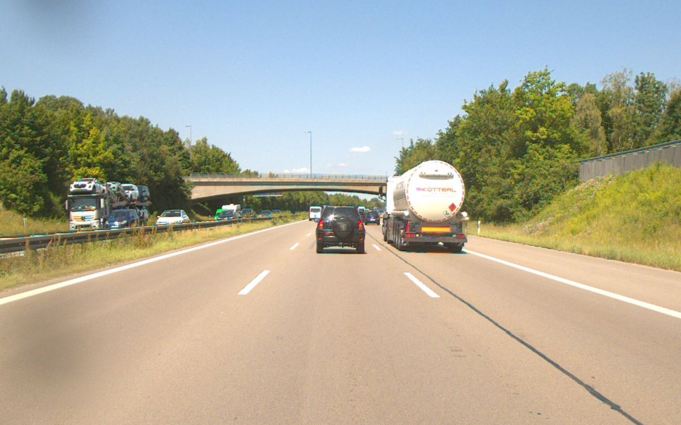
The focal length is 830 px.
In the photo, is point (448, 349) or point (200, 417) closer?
point (200, 417)

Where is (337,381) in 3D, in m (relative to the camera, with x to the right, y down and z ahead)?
(-0.02, 1.43, 7.41)

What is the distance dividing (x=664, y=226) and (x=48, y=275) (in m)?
27.9

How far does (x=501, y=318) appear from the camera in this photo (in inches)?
478

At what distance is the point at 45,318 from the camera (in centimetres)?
1161

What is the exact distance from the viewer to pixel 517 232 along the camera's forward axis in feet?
182

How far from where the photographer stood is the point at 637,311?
526 inches

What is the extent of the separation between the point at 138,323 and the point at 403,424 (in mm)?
5964

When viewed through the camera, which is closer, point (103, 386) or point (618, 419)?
point (618, 419)

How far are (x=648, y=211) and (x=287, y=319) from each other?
3370 centimetres

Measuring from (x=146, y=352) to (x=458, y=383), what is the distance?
3453 mm

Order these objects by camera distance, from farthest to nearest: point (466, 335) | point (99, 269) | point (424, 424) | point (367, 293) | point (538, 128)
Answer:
point (538, 128), point (99, 269), point (367, 293), point (466, 335), point (424, 424)

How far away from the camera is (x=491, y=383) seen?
750 centimetres

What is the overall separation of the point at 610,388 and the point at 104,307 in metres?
8.14

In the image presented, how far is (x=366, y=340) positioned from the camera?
981cm

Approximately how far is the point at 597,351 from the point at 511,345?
959 millimetres

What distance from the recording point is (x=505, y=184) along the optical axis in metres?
68.5

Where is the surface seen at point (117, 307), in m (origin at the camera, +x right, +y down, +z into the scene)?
(-3.43, 1.39, 12.90)

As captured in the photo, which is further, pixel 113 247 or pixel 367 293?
pixel 113 247

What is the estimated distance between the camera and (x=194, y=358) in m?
8.55

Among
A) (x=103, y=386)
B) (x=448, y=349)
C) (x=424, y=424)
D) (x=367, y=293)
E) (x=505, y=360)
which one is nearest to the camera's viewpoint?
(x=424, y=424)

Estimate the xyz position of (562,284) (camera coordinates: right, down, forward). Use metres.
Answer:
(4.87, 1.51, 18.17)

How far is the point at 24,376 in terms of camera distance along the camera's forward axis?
7545 millimetres
